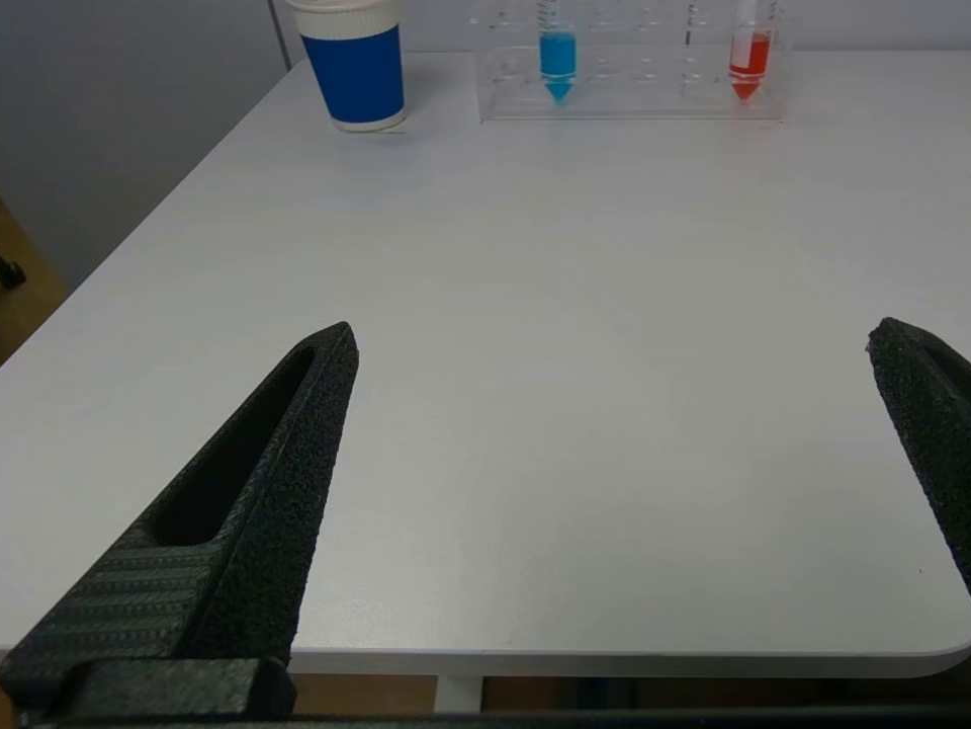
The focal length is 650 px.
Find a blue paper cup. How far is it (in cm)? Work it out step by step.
Position in the image: (371, 54)
Opposite edges: (312, 66), (400, 62)
Apparent span = sqrt((400 - 312)^2 + (66 - 62)^2) = 88 px
True span: about 6.4 cm
Distance = focal length * true span / apparent span = 650 * 6.4 / 88 = 47.3 cm
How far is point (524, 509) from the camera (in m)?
0.253
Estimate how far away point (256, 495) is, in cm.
8.0
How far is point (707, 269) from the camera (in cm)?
36.9
